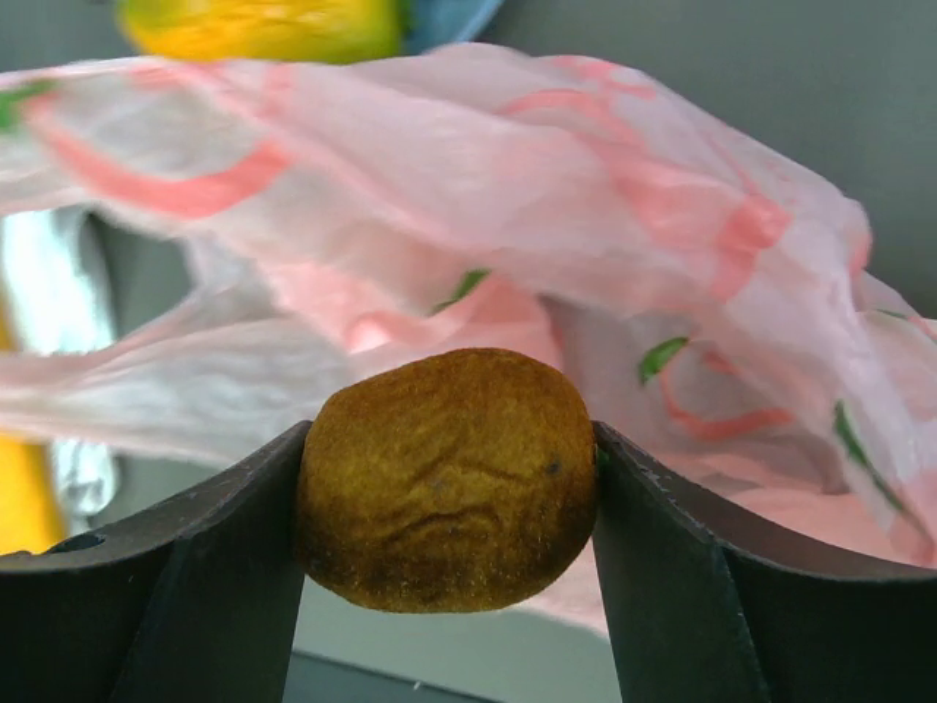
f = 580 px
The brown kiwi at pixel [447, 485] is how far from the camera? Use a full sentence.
From the viewpoint of this photo, the brown kiwi at pixel [447, 485] is 102 millimetres away.
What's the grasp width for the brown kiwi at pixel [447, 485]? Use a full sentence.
The true width of the brown kiwi at pixel [447, 485] is 57 millimetres.
